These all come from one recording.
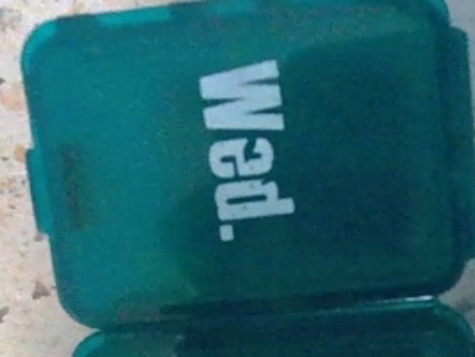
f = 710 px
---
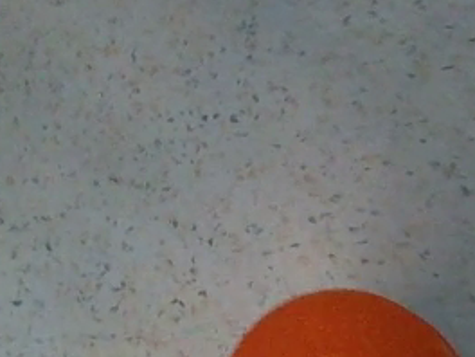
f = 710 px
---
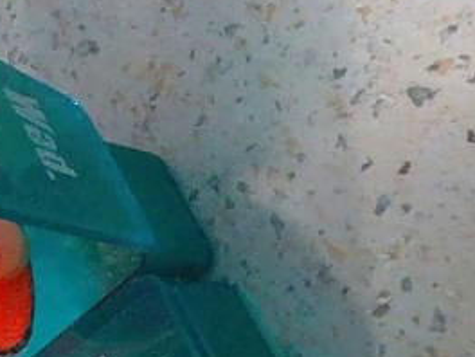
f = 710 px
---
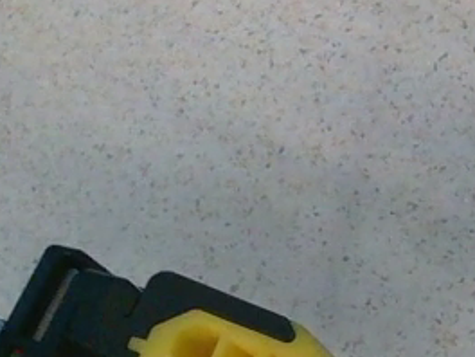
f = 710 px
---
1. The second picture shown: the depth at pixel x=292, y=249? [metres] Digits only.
0.260
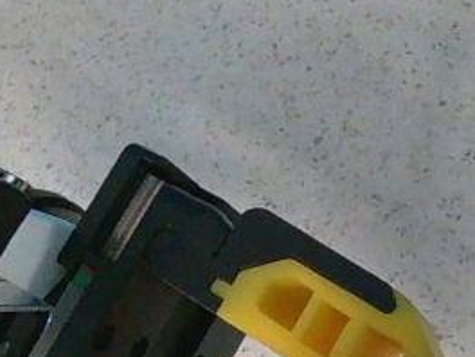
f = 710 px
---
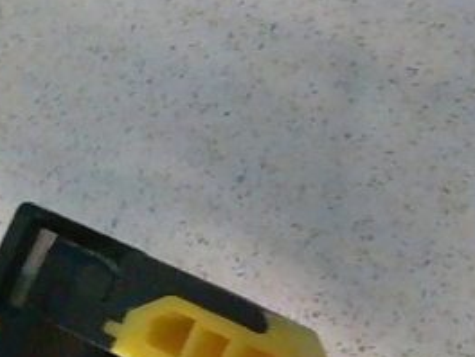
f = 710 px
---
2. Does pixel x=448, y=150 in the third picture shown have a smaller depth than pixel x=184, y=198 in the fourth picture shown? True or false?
True.
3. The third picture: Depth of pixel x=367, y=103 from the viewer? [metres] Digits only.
0.117
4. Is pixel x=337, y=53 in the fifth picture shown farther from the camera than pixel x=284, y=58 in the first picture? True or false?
True.
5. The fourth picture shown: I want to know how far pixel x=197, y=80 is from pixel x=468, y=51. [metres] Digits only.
0.168
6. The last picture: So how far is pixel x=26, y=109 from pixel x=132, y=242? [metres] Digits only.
0.132
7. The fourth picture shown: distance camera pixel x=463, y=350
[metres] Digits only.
0.313
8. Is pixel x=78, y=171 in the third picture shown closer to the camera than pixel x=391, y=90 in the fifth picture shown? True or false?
True.
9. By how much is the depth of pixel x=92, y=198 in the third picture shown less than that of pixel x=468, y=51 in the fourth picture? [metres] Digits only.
0.282
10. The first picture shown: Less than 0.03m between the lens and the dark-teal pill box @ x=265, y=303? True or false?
False.
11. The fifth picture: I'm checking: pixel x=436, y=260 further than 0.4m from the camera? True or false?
False.
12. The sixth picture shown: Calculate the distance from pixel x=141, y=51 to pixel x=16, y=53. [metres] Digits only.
0.106
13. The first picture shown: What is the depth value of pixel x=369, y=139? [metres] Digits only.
0.062
